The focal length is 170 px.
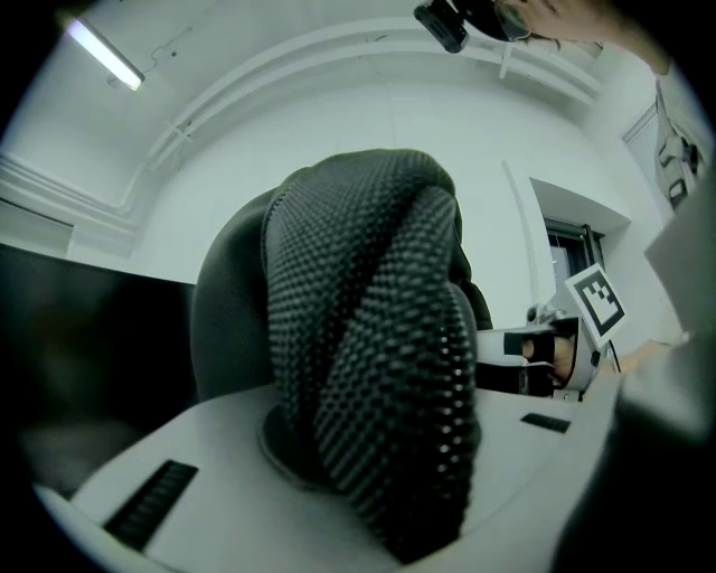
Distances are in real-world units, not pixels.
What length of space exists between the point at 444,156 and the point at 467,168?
114mm

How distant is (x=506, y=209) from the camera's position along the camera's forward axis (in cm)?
51.0

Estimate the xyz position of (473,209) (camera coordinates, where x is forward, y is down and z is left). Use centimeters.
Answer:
(53.8, -28.4, -42.8)

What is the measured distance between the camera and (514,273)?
47.5cm

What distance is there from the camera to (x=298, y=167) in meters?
0.74

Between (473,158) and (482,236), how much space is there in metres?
0.41

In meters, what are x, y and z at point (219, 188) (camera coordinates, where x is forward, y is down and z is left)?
(0.880, -0.674, 0.982)

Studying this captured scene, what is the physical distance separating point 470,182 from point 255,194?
3.433 ft

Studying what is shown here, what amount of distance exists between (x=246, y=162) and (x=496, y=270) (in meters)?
1.50

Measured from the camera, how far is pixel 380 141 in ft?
2.20

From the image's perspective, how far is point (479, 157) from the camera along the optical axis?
56.4 cm

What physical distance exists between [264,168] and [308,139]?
0.31 metres

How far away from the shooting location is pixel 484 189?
53.9 cm

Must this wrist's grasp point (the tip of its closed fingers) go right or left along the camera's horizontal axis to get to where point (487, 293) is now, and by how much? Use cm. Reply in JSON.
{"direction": "right", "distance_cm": 41.6}

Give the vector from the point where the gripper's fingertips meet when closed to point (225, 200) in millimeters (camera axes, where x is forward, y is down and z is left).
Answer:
(721, -583, 858)

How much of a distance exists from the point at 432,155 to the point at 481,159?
0.23 m

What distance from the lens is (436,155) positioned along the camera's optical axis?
0.60m

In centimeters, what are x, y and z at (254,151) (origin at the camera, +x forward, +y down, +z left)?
(87.0, -92.2, 73.2)

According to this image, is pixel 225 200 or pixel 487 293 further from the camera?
pixel 225 200

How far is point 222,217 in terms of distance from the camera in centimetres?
80.6

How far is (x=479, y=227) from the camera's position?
1.723 ft
